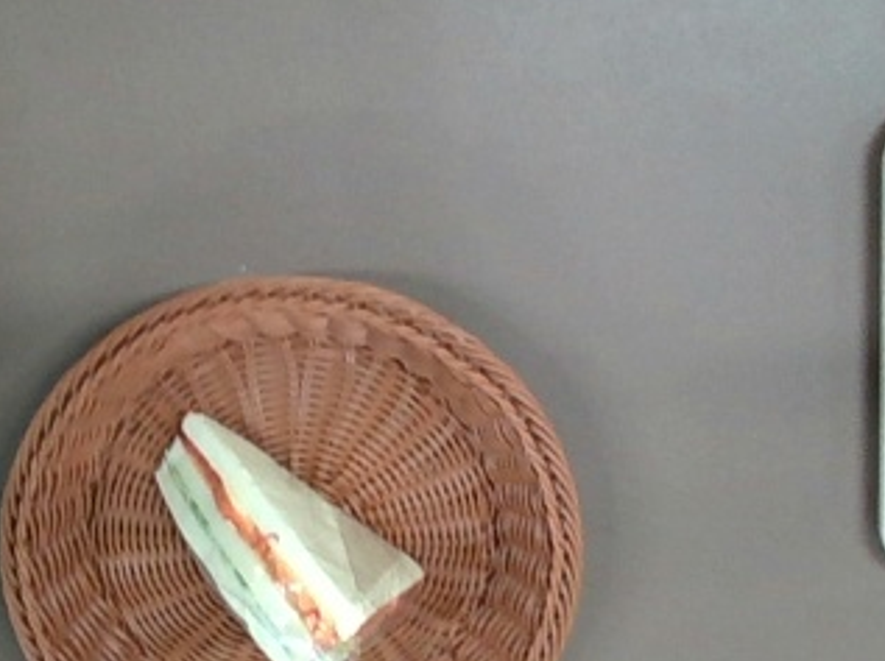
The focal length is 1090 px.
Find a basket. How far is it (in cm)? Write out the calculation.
Pixel: (353, 383)
Endpoints: (1, 546), (579, 546)
Span in pixels = 579 − 1 = 578 px
Real span ≈ 29.1 cm
Distance from the camera = focal length × real span / span in pixels = 1090 × 29.1 / 578 = 54.9 cm
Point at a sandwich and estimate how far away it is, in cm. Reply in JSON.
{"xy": [305, 573], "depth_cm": 48.9}
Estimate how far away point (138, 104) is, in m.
0.548
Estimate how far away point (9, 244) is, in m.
0.564
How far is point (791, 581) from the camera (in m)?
0.613
